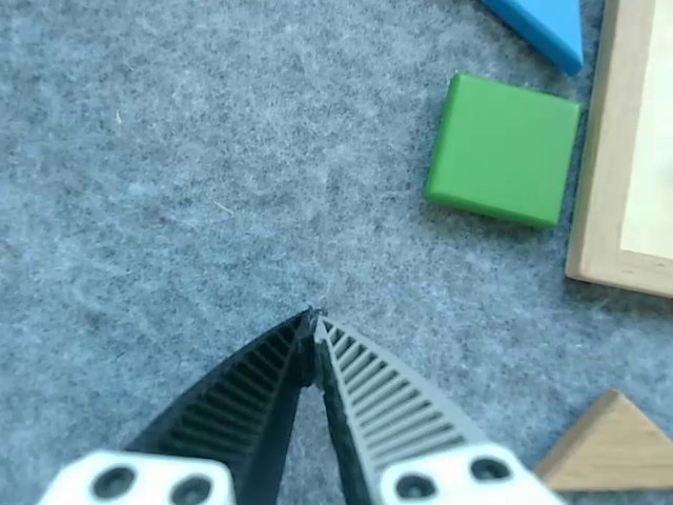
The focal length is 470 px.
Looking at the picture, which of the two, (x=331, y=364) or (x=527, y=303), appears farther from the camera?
(x=527, y=303)

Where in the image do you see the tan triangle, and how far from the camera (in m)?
(605,447), 0.120 m

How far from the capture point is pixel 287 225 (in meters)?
0.134

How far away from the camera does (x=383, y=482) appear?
0.226 feet

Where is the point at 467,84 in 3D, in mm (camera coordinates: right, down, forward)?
(35, -45, 127)

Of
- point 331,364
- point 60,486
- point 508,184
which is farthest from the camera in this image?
point 508,184

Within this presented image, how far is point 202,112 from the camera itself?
13.7 centimetres

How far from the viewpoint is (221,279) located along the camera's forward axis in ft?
0.438

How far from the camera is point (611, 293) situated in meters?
0.132

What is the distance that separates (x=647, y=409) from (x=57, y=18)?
0.201 m

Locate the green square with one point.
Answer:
(504,147)

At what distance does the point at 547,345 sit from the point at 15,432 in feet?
0.487

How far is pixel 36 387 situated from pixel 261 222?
7.7 centimetres

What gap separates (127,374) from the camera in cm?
13.2

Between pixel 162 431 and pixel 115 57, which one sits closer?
pixel 162 431

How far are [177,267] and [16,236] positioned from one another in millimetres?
47

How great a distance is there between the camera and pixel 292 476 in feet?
0.417

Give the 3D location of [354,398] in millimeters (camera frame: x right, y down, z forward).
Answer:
(3, 28, 91)

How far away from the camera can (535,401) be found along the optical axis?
0.130m
